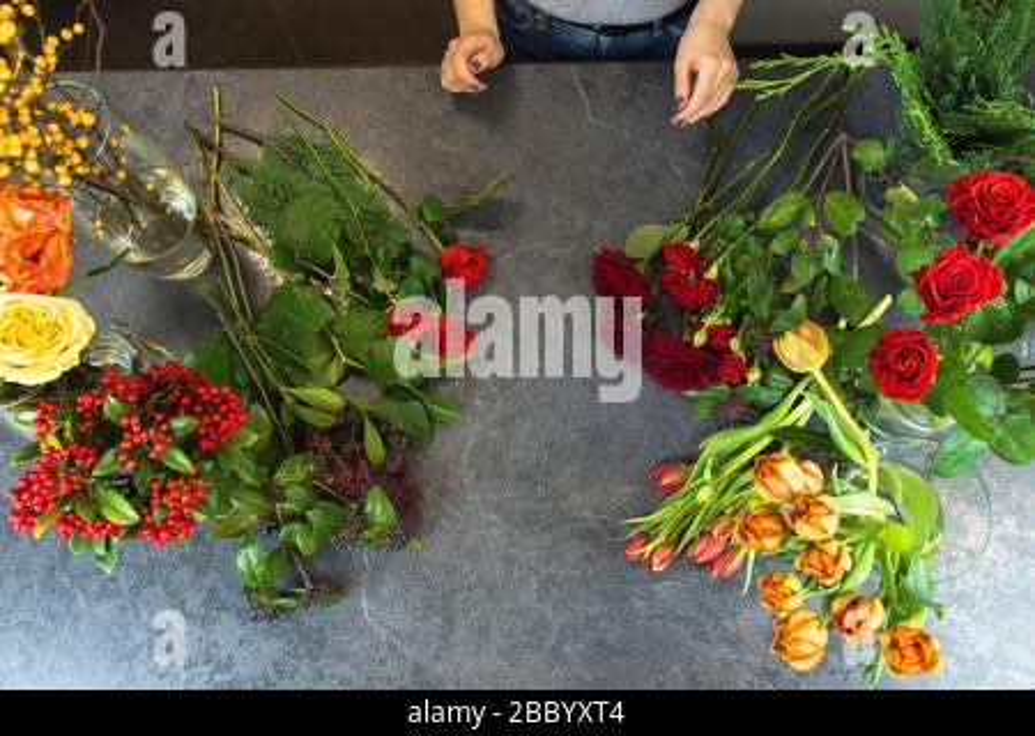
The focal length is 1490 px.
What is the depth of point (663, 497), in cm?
165.2
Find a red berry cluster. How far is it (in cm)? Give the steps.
Location: (171, 509)
Opposite edges: (152, 541), (194, 477)
Size in the image = √((194 - 152)² + (541 - 477)²) = 77 px
Real size ≈ 7.0 cm
Depth = focal length × real size / size in the image = 1490 × 7.0 / 77 = 135.5 cm
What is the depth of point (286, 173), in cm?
160.8
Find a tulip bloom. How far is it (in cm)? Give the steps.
Location: (785, 477)
Opposite edges: (755, 477), (822, 479)
Size in the image = √((822 - 755)² + (479 - 477)²) = 67 px
Real size ≈ 6.1 cm
Depth = focal length × real size / size in the image = 1490 × 6.1 / 67 = 135.7 cm
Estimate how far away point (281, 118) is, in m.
1.73
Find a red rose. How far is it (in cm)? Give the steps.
Location: (955, 284)
Opposite edges: (921, 297), (997, 267)
Size in the image = √((997 - 921)² + (297 - 267)²) = 82 px
Real size ≈ 7.2 cm
Depth = focal length × real size / size in the image = 1490 × 7.2 / 82 = 130.8 cm
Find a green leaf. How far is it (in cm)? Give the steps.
Location: (911, 502)
Opposite edges: (888, 463), (932, 539)
Size in the image = √((932 - 888)² + (539 - 463)²) = 88 px
Real size ≈ 8.7 cm
Depth = focal length × real size / size in the image = 1490 × 8.7 / 88 = 147.3 cm
